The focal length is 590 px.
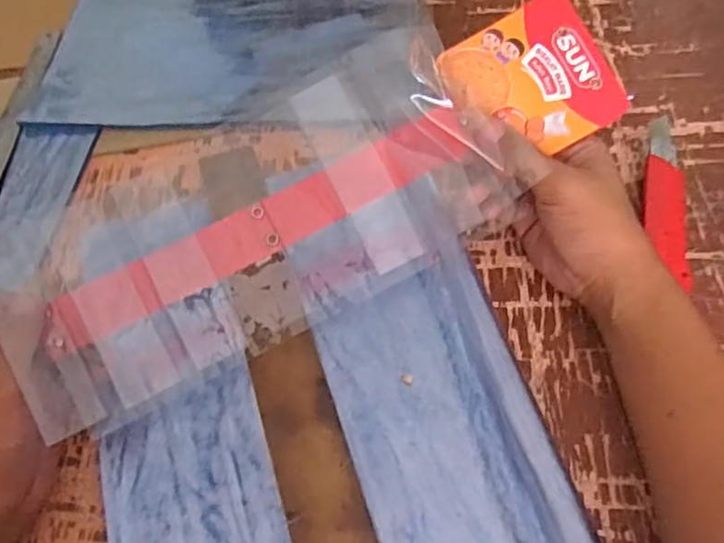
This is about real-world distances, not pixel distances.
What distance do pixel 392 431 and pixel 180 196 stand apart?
26.5 cm

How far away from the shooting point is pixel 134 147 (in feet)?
1.71

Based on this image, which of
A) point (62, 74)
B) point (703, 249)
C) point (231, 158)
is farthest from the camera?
point (62, 74)

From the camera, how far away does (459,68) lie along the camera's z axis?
1.353 feet

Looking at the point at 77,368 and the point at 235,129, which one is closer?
the point at 77,368

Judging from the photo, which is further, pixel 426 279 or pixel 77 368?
pixel 426 279

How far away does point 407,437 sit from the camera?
1.221 ft

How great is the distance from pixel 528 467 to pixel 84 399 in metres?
0.27

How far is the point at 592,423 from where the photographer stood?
38.3cm

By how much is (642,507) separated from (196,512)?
0.27 meters

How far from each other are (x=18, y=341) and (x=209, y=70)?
31.9 cm

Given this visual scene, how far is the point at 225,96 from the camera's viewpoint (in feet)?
1.78

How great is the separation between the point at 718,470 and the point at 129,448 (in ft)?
1.11

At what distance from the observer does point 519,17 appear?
410 mm

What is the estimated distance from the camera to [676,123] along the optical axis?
1.648 feet

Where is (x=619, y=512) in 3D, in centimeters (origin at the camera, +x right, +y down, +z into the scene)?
(15.0, 14.1, 35.7)

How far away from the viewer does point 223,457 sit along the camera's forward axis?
0.38m

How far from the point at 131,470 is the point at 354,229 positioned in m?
0.21

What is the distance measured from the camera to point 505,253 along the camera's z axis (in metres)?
0.45

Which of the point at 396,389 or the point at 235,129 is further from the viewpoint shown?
the point at 235,129

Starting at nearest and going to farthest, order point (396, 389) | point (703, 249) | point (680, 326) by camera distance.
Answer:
point (680, 326) → point (396, 389) → point (703, 249)

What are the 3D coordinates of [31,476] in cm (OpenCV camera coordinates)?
(-19.3, 12.0, 34.1)

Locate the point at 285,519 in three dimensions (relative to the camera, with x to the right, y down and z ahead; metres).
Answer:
(-0.046, 0.147, 0.353)
